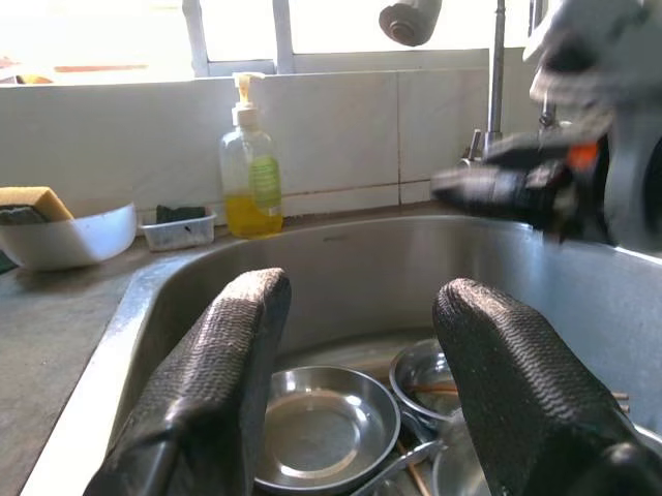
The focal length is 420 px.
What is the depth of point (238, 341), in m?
0.066
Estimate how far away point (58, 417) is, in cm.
21.0
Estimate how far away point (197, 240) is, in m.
0.480
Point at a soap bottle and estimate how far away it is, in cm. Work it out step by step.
Location: (253, 176)
Endpoints: (238, 75), (257, 236)
Span in the image = sqrt((257 - 238)^2 + (236 - 75)^2) = 162 px
Physical span ≈ 18.6 cm
Depth = focal length * physical span / span in the image = 420 * 18.6 / 162 = 48.2 cm
